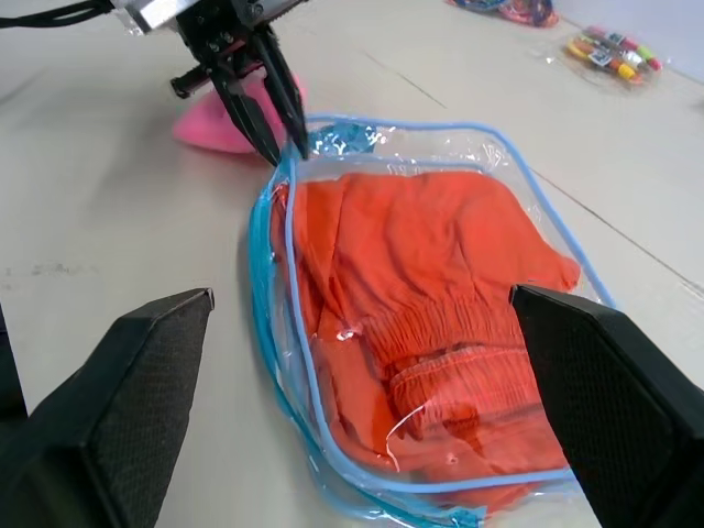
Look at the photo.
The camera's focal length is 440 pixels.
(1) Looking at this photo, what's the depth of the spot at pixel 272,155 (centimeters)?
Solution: 27.0 cm
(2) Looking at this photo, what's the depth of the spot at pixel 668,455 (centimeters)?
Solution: 5.6 cm
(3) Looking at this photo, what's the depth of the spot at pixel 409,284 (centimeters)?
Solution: 22.9 cm
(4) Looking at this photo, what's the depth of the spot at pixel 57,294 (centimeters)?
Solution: 22.9 cm
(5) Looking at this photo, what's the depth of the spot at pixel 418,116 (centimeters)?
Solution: 39.4 cm
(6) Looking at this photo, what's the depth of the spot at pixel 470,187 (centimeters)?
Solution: 28.3 cm
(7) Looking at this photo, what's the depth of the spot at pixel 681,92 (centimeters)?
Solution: 53.1 cm
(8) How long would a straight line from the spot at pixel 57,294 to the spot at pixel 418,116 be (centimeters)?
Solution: 31.4 cm
